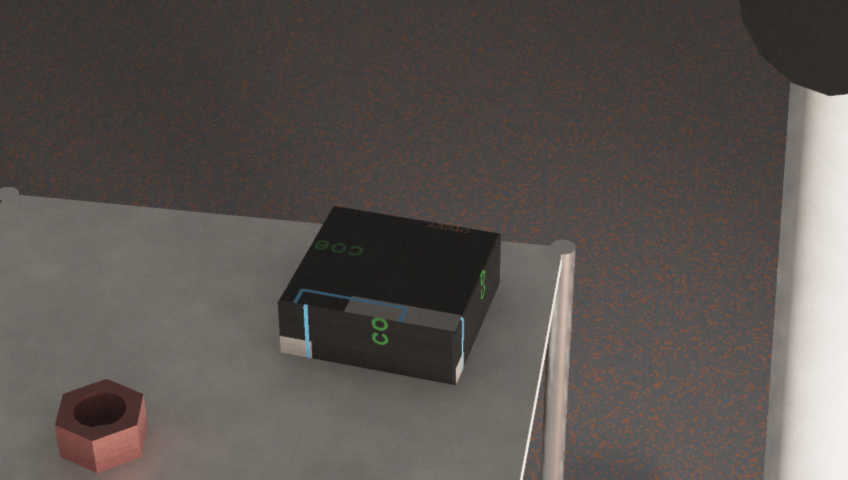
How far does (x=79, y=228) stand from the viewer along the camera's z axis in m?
0.84

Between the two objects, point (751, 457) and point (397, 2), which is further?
point (397, 2)

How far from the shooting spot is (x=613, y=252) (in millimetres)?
1894

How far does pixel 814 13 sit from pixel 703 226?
3.792 feet

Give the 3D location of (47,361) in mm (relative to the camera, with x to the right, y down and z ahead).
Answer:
(-158, 51, 767)

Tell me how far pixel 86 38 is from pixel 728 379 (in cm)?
96.0

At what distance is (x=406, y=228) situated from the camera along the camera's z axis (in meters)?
0.80

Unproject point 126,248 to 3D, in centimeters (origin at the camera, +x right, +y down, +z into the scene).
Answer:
(-13.5, 0.4, 83.2)

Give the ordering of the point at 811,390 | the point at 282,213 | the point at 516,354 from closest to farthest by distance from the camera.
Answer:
the point at 516,354, the point at 811,390, the point at 282,213

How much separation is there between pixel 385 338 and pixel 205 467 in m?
0.09

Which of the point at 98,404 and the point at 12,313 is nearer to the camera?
the point at 98,404

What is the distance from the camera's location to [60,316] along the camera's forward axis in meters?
0.79

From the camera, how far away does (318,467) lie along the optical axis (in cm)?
71.4

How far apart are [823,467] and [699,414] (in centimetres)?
76.2

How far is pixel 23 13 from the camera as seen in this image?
7.582 feet

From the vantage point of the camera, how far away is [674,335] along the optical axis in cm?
178.4

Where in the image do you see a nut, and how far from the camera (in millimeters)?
(103, 439), 704 millimeters

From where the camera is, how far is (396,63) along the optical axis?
7.238 ft
